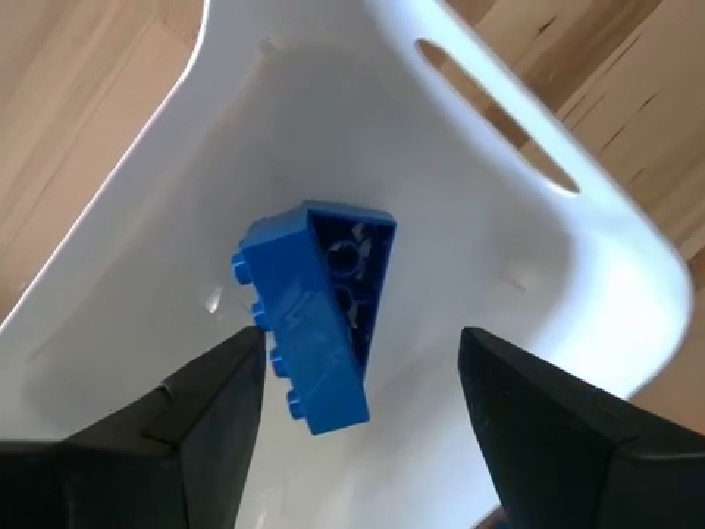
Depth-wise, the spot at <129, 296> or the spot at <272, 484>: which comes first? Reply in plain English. Comparing how far the spot at <129, 296> and the spot at <272, 484> are from the camera, the nearer is the spot at <129, 296>.
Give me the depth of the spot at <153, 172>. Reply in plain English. From the lens, the spot at <153, 172> is about 17.7 centimeters away.
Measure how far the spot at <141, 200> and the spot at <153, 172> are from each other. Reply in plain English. The Euclidean distance from the spot at <141, 200> to the spot at <153, 172> measures 1.2 centimeters.
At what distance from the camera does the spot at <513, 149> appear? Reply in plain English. The spot at <513, 149> has a depth from the camera of 18.1 centimeters.
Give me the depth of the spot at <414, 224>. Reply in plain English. The camera's distance to the spot at <414, 224> comes out to 18.8 centimeters.
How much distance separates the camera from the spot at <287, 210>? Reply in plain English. The depth of the spot at <287, 210> is 17.8 centimeters.
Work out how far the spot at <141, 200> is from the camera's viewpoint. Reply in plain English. The scene depth at the spot at <141, 200> is 17.9 centimeters.
